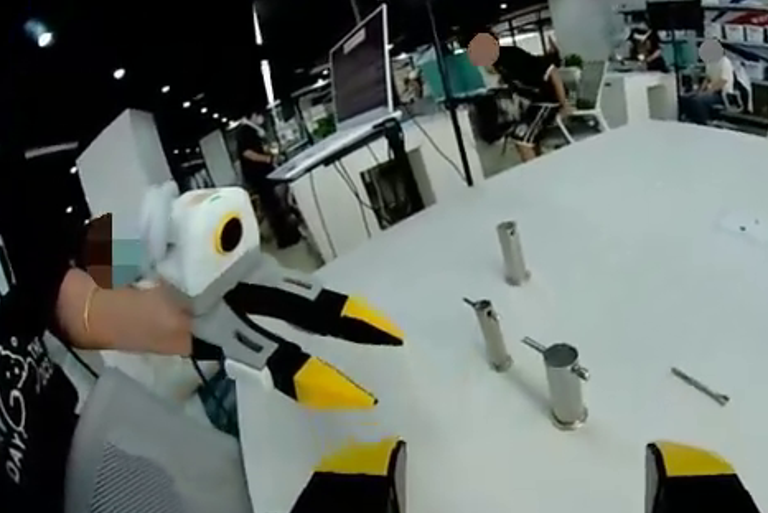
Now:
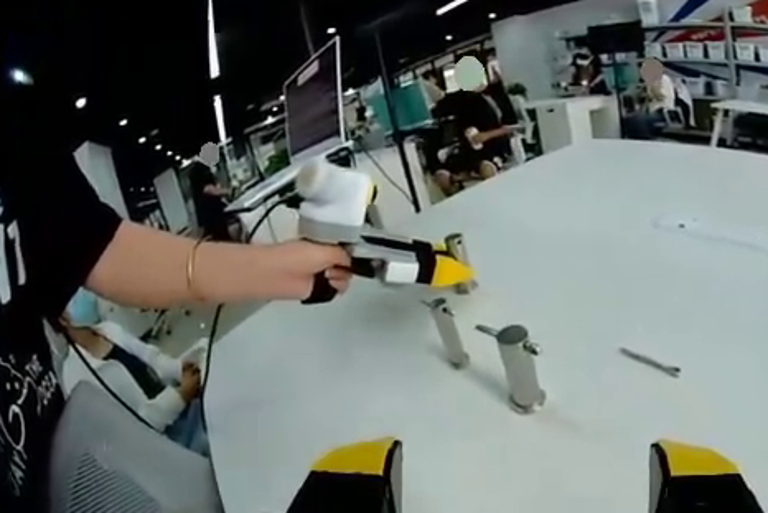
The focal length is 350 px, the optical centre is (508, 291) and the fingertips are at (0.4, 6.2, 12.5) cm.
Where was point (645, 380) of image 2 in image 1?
[694, 405]
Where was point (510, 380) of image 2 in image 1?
[553, 394]
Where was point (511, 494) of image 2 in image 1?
out of view
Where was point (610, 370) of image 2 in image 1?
[659, 392]
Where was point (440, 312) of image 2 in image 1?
[485, 315]
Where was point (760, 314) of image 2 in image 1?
out of view
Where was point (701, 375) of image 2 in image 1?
[748, 401]
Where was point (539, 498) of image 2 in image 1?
out of view
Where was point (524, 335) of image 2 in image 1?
[574, 358]
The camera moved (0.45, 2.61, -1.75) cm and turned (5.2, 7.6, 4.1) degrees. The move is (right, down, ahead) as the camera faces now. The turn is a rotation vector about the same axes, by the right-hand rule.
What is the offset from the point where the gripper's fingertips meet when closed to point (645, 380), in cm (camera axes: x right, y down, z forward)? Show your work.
Match in image 1: (694, 405)
Lens distortion: too large to triangulate
Estimated depth: about 23.7 cm
Right of the camera: about 10.0 cm
Down from the camera: about 6.5 cm
From the fingertips = (right, down, depth) - fingertips = (10.0, 6.5, 23.7) - (0.4, 6.2, 12.5) = (9.6, 0.3, 11.2) cm
Would closing now pinch that exact spot? no
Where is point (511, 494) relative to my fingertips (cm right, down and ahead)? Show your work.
Match in image 1: out of view, so can't triangulate
Estimated depth: about 18.4 cm
Right of the camera: about 0.2 cm
Down from the camera: about 12.1 cm
From the fingertips = (right, down, depth) - fingertips = (0.2, 12.1, 18.4) - (0.4, 6.2, 12.5) = (-0.2, 5.9, 5.9) cm
Would closing now pinch that exact spot? no
